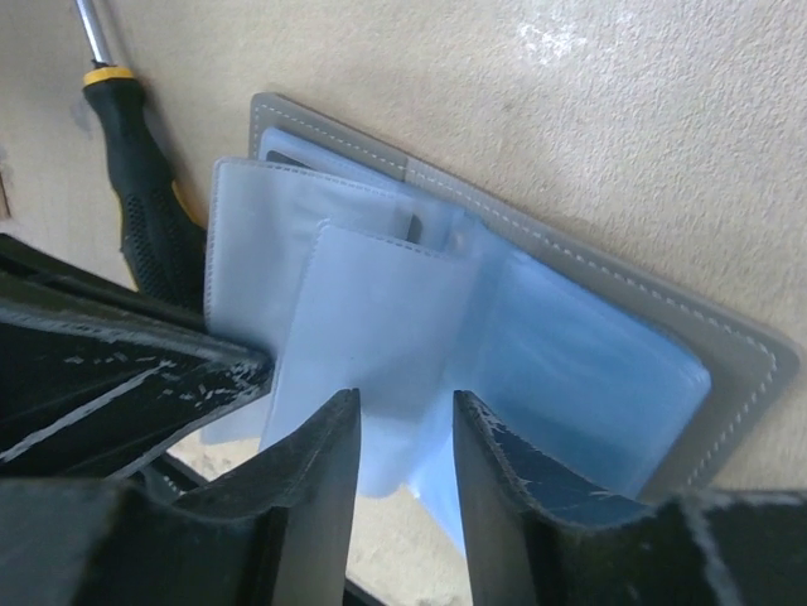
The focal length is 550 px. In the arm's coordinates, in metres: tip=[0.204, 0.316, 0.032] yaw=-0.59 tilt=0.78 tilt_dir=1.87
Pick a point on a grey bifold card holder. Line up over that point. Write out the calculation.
Grey bifold card holder: pixel (748, 356)
Going straight down, the gripper lands at: (419, 397)
Gap right in the picture ≈ 0.074 m
Gap up in the picture ≈ 0.026 m
Picture right, in the arm's axes = (cos(yaw), sin(yaw)) = (cos(-0.59), sin(-0.59)) = (0.831, -0.556)
Picture up, in the arm's axes = (-sin(yaw), cos(yaw)) = (0.556, 0.831)
Move = gap right * picture right + gap up * picture up = 0.074 * (0.831, -0.556) + 0.026 * (0.556, 0.831) = (0.076, -0.020) m
Goal = tip + move = (0.204, 0.316) + (0.076, -0.020) = (0.280, 0.296) m
Distance to move = sqrt(0.076^2 + (-0.020)^2) = 0.079 m
Already lined up (within 0.02 m)? 0.079 >= 0.02, so no
